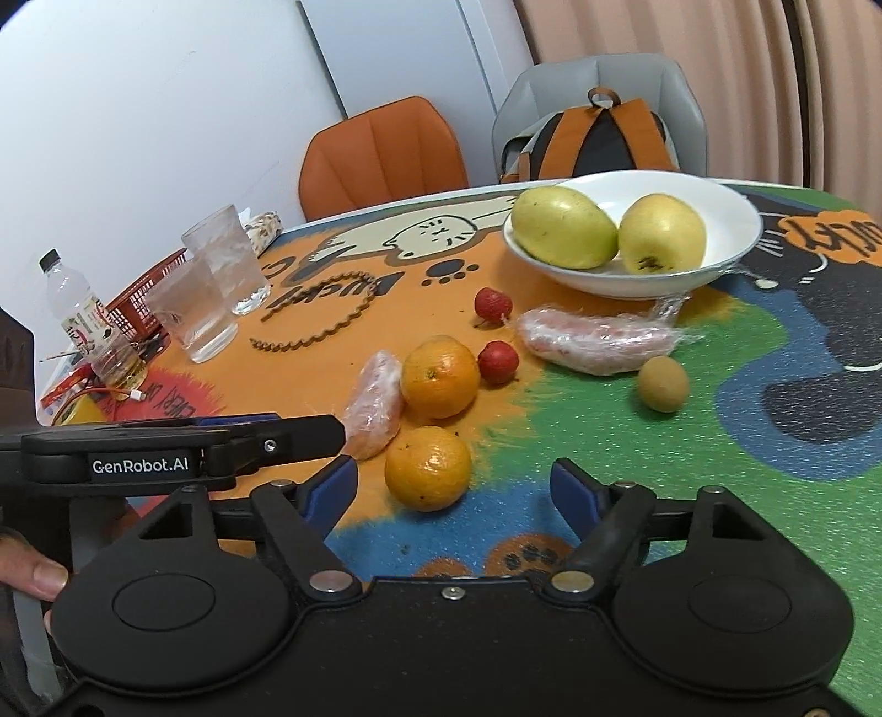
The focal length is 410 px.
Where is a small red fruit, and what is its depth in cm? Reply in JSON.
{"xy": [498, 361], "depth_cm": 23.1}
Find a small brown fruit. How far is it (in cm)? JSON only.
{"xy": [663, 383], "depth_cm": 17.9}
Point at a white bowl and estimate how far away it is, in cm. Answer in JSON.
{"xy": [733, 220], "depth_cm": 25.2}
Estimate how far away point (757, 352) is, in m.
0.19
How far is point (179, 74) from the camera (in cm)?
65.6
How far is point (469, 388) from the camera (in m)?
0.22
